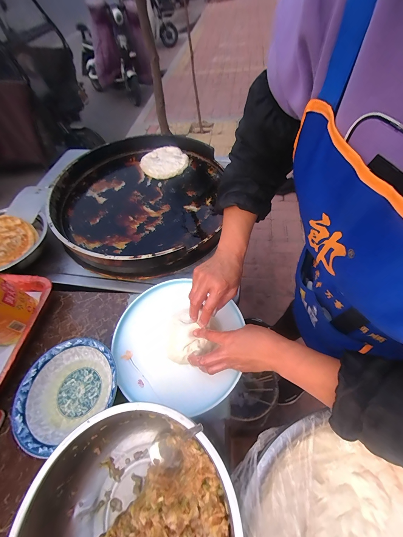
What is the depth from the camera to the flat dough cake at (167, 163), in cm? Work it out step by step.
Opposite edges: (139, 163), (188, 163)
True size across the view ≈ 17.1 cm
Size in the image = 188 - 139 = 49 px
Focal length ≈ 230 px
Distance = focal length × true size / size in the image = 230 × 17.1 / 49 = 80.3 cm
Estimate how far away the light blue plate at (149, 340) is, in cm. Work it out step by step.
Opposite edges: (188, 278), (188, 417)
True size across the view ≈ 27.5 cm
Size in the image = 417 - 278 = 139 px
Distance = focal length × true size / size in the image = 230 × 27.5 / 139 = 45.5 cm
